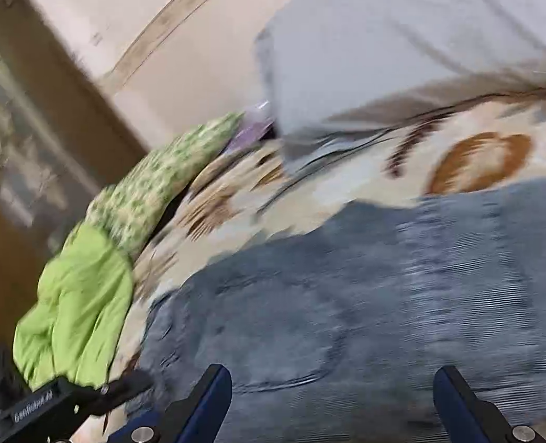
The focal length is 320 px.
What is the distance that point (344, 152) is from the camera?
507 mm

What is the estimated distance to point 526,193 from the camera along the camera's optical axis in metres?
0.20

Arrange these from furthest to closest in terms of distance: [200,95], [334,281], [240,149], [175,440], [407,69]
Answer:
[200,95] > [240,149] > [407,69] > [334,281] > [175,440]

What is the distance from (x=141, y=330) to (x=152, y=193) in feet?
1.23

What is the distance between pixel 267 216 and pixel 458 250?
31.7cm

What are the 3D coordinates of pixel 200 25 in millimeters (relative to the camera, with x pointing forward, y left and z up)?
(848, 247, 612)

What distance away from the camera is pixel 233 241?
484 millimetres

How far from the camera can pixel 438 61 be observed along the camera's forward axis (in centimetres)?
39.0

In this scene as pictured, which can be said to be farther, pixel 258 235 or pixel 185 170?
pixel 185 170

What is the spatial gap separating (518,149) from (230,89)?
867 millimetres

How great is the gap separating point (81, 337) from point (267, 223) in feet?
1.26

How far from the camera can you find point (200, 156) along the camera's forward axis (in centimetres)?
78.6

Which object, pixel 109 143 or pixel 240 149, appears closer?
pixel 240 149

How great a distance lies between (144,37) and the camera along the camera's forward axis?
2.955 feet

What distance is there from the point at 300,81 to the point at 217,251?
0.32 m

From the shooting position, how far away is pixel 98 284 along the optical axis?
0.56m

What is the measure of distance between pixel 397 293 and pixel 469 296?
0.05m

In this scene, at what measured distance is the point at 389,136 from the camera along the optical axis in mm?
467

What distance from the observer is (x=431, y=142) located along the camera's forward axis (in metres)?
0.39

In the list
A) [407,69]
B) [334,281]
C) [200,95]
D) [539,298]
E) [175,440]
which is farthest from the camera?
[200,95]

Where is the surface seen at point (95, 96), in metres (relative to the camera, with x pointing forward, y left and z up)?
(1.011, 0.677, 0.490)

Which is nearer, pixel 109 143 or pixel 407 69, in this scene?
pixel 407 69

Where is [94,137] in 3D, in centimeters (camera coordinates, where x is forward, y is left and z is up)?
(101.1, 65.2, 32.5)
